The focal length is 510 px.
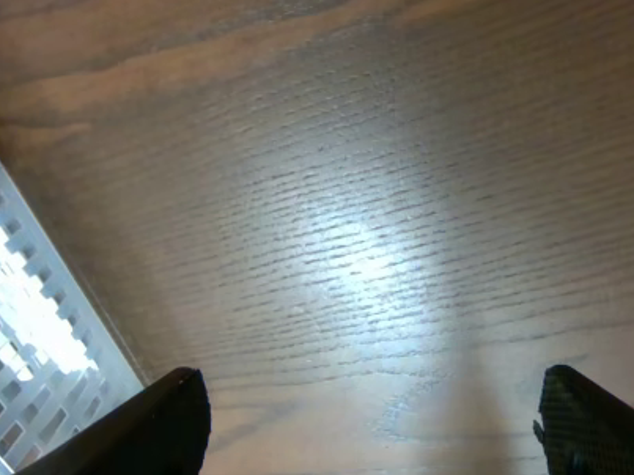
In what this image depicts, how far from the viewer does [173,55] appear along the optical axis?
21.0 centimetres

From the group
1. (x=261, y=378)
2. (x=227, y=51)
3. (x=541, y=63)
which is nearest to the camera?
(x=541, y=63)

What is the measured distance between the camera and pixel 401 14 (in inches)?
7.31

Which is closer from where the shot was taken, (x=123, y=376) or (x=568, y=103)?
(x=568, y=103)

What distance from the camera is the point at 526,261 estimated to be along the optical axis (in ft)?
0.75

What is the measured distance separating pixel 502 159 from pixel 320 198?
3.19 inches

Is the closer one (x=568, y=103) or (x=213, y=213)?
(x=568, y=103)

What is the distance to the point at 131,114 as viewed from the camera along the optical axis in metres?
0.23

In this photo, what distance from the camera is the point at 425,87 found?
0.20 m

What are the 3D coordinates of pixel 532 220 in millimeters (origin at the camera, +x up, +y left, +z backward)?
(7, -95, -217)

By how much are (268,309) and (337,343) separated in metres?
0.04

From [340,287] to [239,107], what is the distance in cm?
9.8

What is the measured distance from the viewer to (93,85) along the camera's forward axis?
0.731ft

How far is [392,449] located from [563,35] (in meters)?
0.24

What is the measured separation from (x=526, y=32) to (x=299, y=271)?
0.14 metres

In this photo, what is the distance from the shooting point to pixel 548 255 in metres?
0.22

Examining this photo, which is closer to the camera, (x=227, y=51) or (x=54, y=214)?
(x=227, y=51)

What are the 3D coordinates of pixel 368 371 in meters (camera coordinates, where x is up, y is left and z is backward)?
(-0.073, -0.029, -0.278)

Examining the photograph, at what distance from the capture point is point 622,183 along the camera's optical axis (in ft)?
0.66

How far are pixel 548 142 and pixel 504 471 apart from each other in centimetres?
20.7

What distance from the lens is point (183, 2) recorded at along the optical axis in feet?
0.65

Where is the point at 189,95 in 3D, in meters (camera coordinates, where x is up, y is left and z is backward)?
(0.060, 0.053, -0.217)

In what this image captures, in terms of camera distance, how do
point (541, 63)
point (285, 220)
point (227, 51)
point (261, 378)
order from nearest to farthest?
point (541, 63) < point (227, 51) < point (285, 220) < point (261, 378)
